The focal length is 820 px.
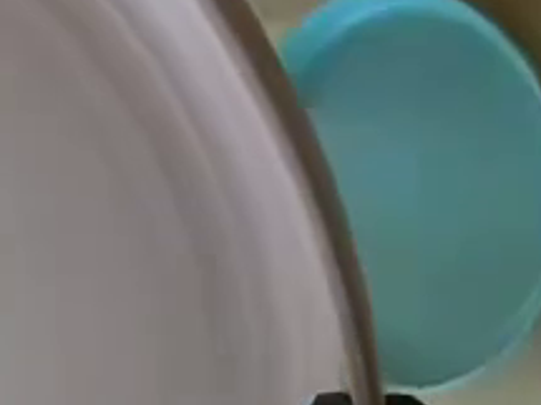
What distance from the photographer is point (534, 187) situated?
339 mm

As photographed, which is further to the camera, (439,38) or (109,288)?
(439,38)

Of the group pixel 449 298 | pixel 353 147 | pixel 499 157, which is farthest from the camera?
pixel 353 147

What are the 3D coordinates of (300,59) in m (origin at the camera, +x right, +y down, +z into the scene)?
(0.016, -0.071, 0.418)

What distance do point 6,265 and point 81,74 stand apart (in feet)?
0.137

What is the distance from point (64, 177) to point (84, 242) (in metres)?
0.011

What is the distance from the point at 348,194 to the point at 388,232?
0.102ft

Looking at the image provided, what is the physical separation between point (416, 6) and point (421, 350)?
0.159 metres

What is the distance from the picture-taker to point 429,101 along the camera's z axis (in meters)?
0.376

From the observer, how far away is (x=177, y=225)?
12.6cm

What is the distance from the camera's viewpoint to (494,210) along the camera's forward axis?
35.6cm

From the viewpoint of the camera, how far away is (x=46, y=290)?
0.473ft

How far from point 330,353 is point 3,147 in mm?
67

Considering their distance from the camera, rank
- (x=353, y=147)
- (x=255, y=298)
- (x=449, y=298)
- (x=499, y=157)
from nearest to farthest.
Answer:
(x=255, y=298), (x=499, y=157), (x=449, y=298), (x=353, y=147)

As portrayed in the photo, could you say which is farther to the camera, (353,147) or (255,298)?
(353,147)

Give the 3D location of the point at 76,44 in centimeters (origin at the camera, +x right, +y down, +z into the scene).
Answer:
(-2.8, -2.3, 12.3)

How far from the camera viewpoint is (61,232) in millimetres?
139

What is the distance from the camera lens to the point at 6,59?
132 mm

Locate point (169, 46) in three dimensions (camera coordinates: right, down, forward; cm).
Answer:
(-1.3, -2.0, 10.9)

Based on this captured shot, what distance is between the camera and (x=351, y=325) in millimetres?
90

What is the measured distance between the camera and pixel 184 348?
0.436 ft
